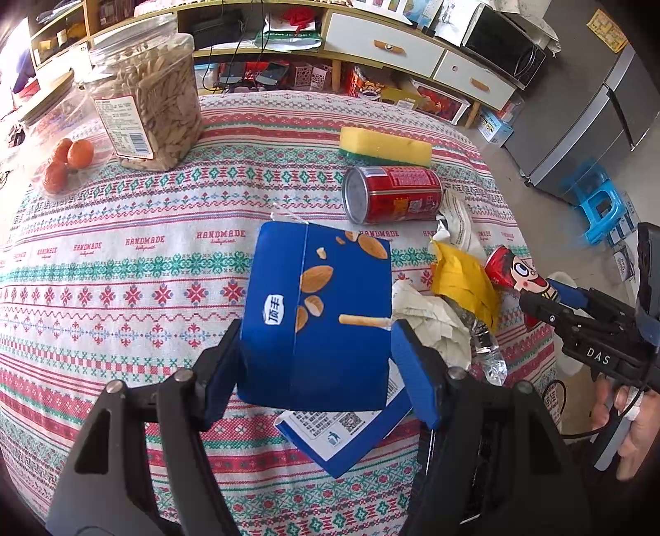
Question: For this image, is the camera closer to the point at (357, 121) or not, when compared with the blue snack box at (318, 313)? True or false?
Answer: False.

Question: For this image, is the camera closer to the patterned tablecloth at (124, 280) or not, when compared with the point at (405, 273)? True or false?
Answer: True.

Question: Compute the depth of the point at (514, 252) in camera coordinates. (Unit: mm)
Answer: 270mm.

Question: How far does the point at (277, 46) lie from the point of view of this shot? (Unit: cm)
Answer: 64.2cm.

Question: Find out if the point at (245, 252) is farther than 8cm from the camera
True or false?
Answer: True.

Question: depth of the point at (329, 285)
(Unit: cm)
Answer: 11.7cm.

